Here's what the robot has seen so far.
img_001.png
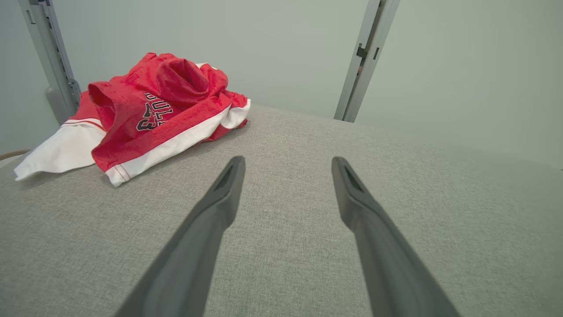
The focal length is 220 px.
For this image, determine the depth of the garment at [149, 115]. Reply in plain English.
Looks like 240 millimetres.
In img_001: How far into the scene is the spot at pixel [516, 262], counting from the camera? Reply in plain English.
216 millimetres or so.
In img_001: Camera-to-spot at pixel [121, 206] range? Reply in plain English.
Approximately 208 millimetres.
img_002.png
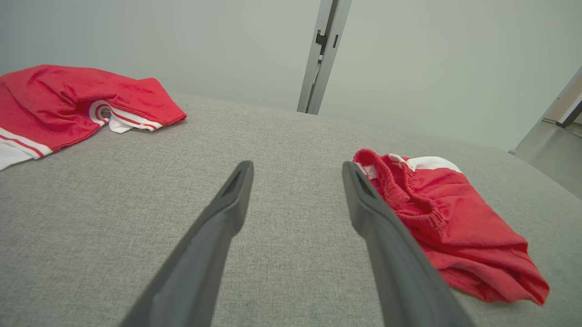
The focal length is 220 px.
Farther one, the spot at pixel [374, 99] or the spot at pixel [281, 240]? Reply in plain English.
the spot at pixel [374, 99]
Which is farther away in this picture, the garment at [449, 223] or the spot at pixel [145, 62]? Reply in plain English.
The farther one is the spot at pixel [145, 62].
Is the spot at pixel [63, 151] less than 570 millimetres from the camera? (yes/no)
Yes
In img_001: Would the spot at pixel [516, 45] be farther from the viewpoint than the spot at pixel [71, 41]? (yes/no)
No
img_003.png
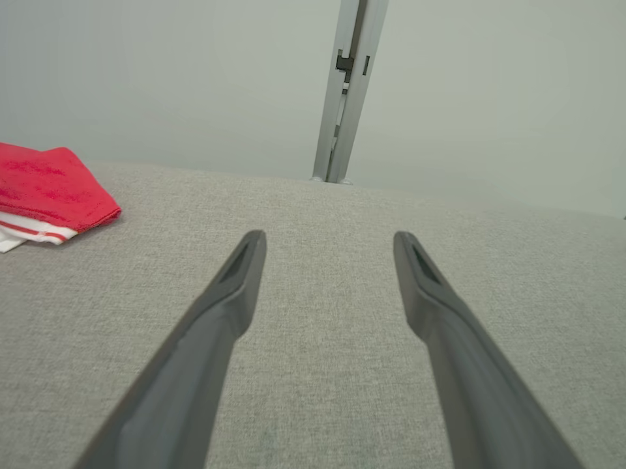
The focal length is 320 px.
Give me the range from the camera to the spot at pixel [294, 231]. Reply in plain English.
Roughly 299 millimetres from the viewpoint.
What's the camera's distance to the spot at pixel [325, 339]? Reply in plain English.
About 209 millimetres from the camera.
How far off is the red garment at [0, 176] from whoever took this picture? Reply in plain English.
Approximately 234 millimetres.
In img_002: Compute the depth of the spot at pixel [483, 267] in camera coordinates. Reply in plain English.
About 184 millimetres.
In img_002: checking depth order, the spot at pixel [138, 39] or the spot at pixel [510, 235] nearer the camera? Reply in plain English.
Should be the spot at pixel [510, 235].
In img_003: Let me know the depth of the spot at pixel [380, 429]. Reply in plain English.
I'd say 171 millimetres.
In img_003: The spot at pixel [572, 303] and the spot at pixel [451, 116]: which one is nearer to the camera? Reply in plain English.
Should be the spot at pixel [572, 303].
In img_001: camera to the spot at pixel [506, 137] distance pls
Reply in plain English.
The camera is 748 millimetres from the spot at pixel [506, 137].
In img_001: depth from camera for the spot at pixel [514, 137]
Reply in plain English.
747 millimetres.
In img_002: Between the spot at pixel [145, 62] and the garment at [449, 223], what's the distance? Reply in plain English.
Approximately 792 millimetres.
